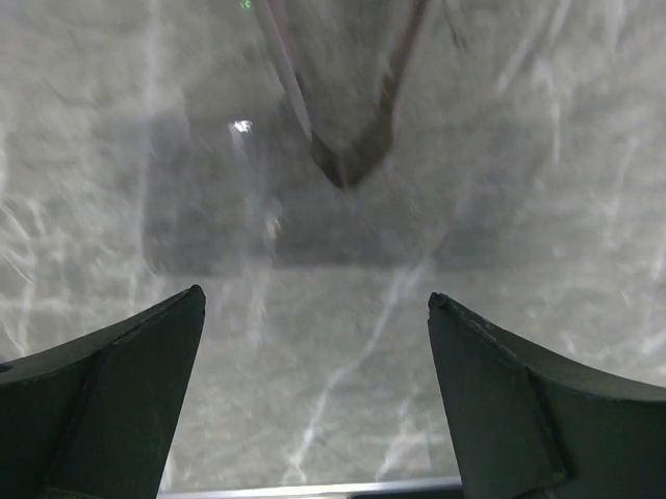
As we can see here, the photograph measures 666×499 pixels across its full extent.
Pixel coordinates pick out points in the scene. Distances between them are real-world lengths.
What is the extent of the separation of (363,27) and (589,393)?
0.335 ft

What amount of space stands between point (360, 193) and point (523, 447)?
9.1cm

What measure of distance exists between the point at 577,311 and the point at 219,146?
16.4cm

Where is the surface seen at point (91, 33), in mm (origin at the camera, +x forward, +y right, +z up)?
(111, -66, 60)

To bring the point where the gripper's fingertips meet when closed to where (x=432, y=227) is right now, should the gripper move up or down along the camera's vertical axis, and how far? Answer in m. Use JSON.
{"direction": "up", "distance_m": 0.027}

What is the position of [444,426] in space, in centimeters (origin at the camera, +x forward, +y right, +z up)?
(23.2, 6.5, -10.0)

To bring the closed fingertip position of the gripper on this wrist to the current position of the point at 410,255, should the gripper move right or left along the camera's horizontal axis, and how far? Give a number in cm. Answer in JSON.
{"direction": "right", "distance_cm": 3.6}

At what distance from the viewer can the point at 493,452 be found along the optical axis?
8.9 centimetres

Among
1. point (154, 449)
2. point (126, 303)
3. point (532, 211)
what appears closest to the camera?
point (154, 449)

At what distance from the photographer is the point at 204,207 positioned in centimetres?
14.4

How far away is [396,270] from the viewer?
0.534 ft

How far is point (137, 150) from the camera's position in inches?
5.15

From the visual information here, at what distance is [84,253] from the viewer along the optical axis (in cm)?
15.4

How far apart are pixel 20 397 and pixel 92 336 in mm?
36

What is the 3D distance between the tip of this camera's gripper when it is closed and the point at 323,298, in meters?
0.022

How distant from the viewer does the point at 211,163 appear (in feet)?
0.440

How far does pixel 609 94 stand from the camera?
0.123 m

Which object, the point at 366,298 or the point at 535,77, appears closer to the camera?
the point at 535,77

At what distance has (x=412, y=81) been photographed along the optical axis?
120 mm

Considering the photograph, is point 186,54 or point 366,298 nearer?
point 186,54

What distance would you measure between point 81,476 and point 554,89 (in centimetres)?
15.6

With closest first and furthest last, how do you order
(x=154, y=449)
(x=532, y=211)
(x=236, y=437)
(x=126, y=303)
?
1. (x=154, y=449)
2. (x=532, y=211)
3. (x=126, y=303)
4. (x=236, y=437)

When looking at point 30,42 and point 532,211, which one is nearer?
point 30,42

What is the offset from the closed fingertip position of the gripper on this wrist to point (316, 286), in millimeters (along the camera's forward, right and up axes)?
(17, 0, 4)

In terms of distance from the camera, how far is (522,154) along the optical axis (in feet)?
0.441

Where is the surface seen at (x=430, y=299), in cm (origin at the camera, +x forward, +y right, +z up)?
(16.8, 4.1, -2.0)

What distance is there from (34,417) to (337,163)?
10.2 centimetres
